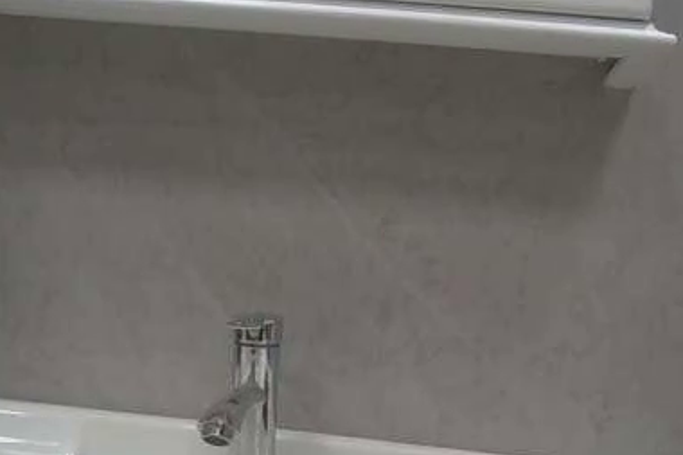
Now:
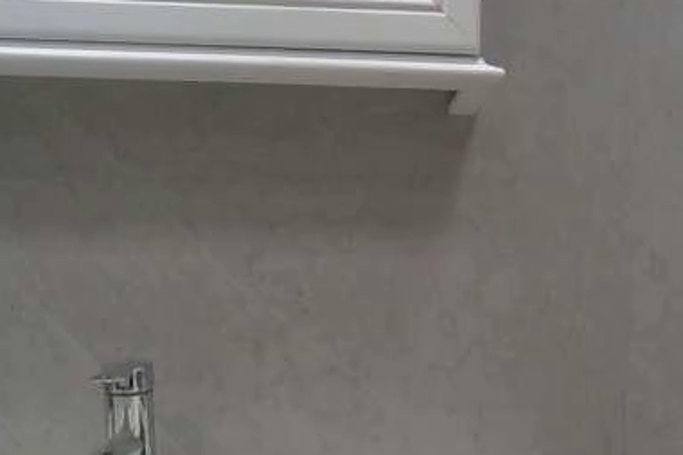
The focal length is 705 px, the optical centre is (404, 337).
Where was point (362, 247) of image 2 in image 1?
[499, 219]
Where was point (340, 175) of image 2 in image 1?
[484, 143]
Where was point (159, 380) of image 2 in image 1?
[286, 336]
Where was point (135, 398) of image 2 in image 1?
[263, 350]
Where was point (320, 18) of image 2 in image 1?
out of view
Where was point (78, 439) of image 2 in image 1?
[202, 387]
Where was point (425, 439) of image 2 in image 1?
[545, 424]
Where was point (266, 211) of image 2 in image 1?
[406, 175]
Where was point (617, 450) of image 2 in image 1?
out of view
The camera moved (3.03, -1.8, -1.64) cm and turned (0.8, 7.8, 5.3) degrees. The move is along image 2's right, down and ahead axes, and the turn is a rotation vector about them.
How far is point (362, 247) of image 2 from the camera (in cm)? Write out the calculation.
Same point in image 1: (499, 219)
Lens distortion: small
Without the rotation = (499, 219) rotated by (-0.8, -7.8, -5.3) degrees = (392, 226)
Disparity in x = 392 − 362 = 30 px
Pixels from centre = 392 − 404 = -12 px
Depth = (focal length × move right − pixels from centre × move ahead) / disparity = (705 × 3.03 − (-12) × (-1.64)) / 30 = (2136.15 − 19.68) / 30 = 2116.47 / 30 = 70.5 cm
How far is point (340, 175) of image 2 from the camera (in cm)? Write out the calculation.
Same point in image 1: (484, 143)
Lens distortion: small
Without the rotation = (484, 143) rotated by (-0.8, -7.8, -5.3) degrees = (370, 152)
Disparity in x = 370 − 340 = 30 px
Pixels from centre = 370 − 404 = -34 px
Depth = (focal length × move right − pixels from centre × move ahead) / disparity = (705 × 3.03 − (-34) × (-1.64)) / 30 = (2136.15 − 55.76) / 30 = 2080.39 / 30 = 69.3 cm
